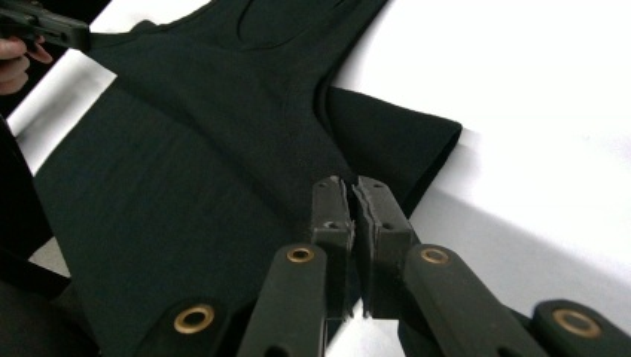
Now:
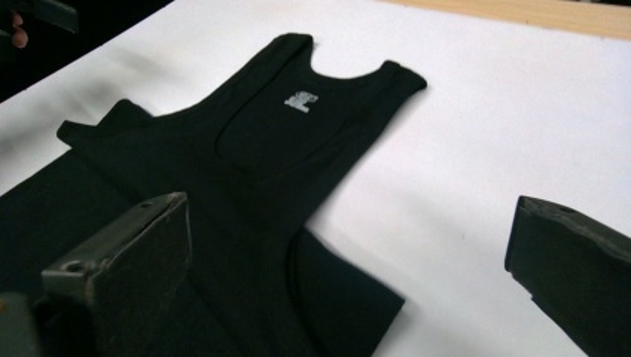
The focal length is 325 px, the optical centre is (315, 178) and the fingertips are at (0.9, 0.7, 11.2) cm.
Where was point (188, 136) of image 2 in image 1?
[207, 29]
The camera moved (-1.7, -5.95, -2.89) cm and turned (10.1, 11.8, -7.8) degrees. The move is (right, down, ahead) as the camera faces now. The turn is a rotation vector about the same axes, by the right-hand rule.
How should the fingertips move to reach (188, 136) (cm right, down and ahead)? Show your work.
In image 1: (207, 29)
Lens distortion: small
With the camera's turn undone = (207, 29) rotated by (-10.1, -11.8, 7.8) degrees = (156, 67)
Shift in y = 67 - 136 = -69 px
Pixels from centre = 67 - 178 = -111 px
Depth = (focal length × move down - pixels from centre × move ahead) / shift = (325 × (-5.95) - (-111) × (-2.89)) / (-69) = (-1933.75 - 320.79) / (-69) = -2254.54 / (-69) = 32.7 cm
Right of the camera = (x - centre x) × depth / focal length = (188 - 315) × 32.7 / 325 = -12.8 cm
Down from the camera = (y - centre y) × depth / focal length = (136 - 178) × 32.7 / 325 = -4.2 cm
Offset = (right, down, depth) - fingertips = (-12.8, -4.2, 32.7) - (0.9, 0.7, 11.2) = (-13.7, -4.9, 21.5) cm
Between the fingers? no
